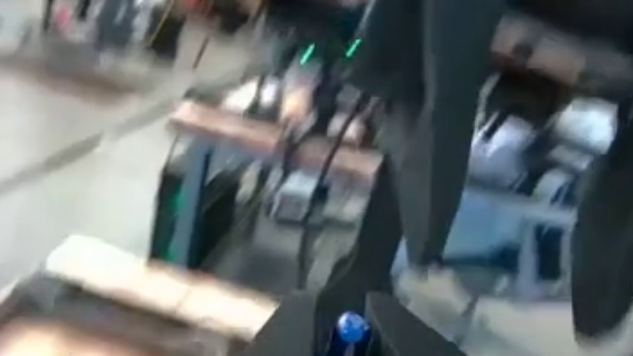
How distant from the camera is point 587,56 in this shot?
0.174 metres

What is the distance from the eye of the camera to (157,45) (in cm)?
543.0

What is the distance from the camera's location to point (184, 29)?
17.737 ft

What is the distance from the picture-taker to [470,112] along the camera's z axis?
15.3cm

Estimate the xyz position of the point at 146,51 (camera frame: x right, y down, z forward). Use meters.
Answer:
(-1.572, -1.161, 5.397)

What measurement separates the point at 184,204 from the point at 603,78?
1.892 metres

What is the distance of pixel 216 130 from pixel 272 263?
1.095 m

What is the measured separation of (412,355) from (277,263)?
2657mm

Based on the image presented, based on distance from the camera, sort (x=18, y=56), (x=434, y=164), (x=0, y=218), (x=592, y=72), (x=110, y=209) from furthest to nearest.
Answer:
(x=18, y=56), (x=110, y=209), (x=0, y=218), (x=592, y=72), (x=434, y=164)

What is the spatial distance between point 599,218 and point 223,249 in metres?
2.599

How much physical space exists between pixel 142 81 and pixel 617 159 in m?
5.554

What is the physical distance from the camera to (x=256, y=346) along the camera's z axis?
0.080 meters

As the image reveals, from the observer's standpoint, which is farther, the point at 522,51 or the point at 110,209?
the point at 110,209

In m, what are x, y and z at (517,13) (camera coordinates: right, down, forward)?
(0.057, -0.047, 0.173)

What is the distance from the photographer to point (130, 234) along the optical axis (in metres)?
2.943

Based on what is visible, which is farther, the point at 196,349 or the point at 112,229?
the point at 112,229

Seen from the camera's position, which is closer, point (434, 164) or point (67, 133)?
point (434, 164)

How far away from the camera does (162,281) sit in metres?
0.792

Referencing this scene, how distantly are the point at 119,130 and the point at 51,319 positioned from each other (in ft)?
13.079

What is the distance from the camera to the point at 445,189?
15.2 cm

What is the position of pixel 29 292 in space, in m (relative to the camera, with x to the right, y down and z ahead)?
(-0.348, 0.138, 0.679)

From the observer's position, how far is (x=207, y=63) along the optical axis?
548.5 centimetres

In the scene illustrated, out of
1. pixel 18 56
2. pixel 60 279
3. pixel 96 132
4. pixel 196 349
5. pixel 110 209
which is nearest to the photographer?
pixel 196 349
